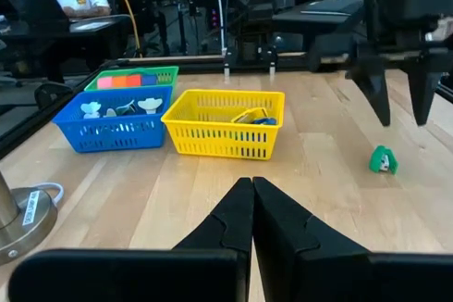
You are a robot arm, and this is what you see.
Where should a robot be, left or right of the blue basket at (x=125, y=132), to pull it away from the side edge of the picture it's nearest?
right
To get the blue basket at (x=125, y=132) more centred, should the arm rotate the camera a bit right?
no
